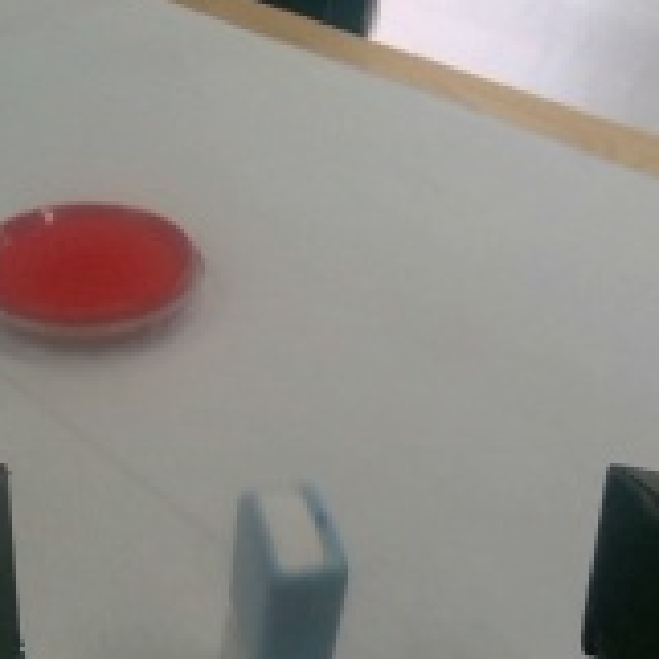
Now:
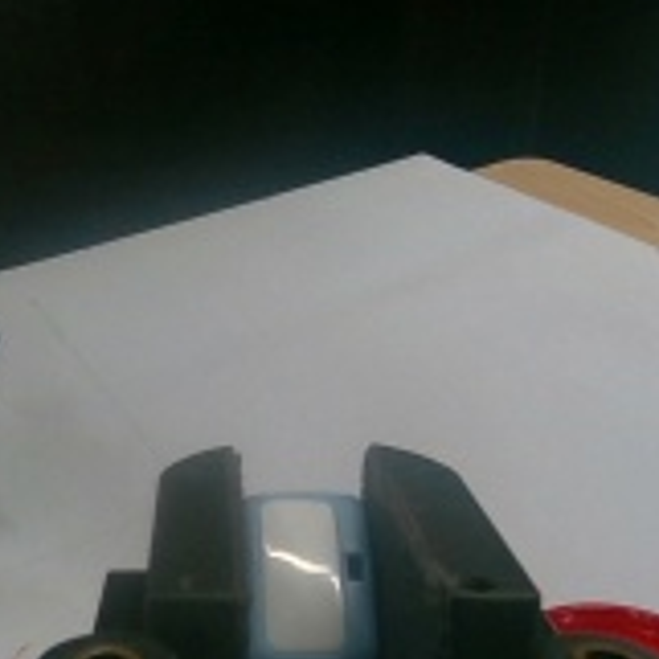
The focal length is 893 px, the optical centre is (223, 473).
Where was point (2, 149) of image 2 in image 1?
out of view
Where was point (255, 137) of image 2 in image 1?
out of view
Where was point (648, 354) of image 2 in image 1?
[172, 77]
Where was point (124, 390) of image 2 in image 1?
out of view
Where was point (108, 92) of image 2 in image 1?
out of view
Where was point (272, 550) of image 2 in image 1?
out of view
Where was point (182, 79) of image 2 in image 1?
out of view
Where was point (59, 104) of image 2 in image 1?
out of view
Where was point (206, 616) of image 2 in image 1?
on the gripper
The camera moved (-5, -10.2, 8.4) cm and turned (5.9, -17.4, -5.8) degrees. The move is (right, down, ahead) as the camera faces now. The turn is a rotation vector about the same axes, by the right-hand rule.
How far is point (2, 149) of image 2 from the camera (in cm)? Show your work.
In image 1: out of view, so can't triangulate
Depth by eye ≈ 117.7 cm
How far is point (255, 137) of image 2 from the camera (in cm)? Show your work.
In image 1: out of view, so can't triangulate
Depth by eye ≈ 133.1 cm
